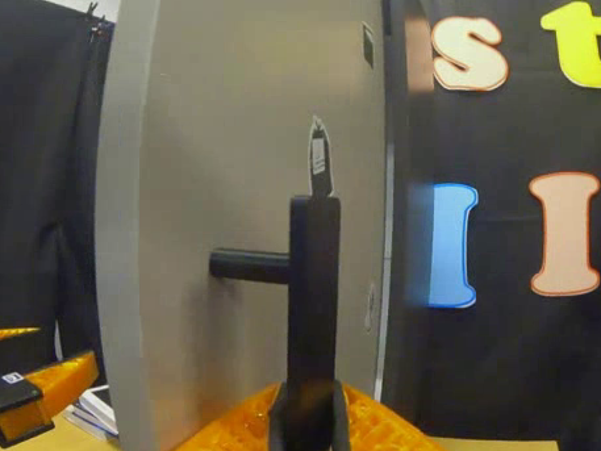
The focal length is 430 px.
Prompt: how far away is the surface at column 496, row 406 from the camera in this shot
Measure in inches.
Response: roughly 29.6 in

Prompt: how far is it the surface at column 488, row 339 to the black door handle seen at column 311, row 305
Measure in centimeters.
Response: roughly 78.8 cm

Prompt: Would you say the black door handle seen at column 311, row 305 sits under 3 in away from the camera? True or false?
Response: false

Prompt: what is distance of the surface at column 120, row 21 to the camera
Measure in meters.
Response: roughly 0.100 m

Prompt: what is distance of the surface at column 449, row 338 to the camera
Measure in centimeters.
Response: roughly 79.6 cm

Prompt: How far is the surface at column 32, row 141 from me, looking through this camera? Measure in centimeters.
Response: roughly 112.0 cm

